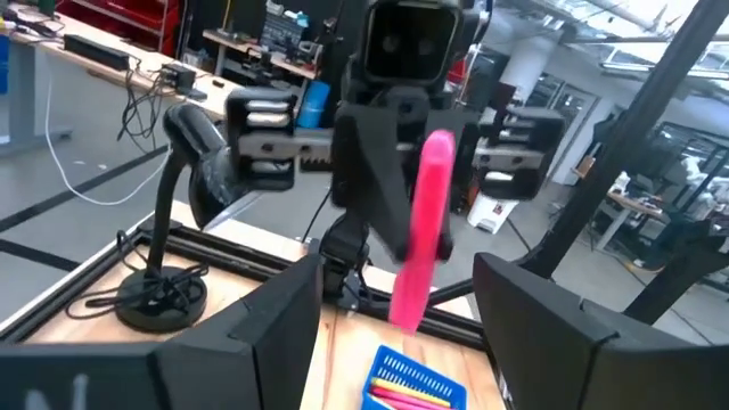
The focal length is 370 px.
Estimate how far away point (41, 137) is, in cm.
229.5
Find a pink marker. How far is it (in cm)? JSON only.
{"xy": [414, 280], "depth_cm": 14.3}
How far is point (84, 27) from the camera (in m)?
2.032
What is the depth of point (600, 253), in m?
4.772
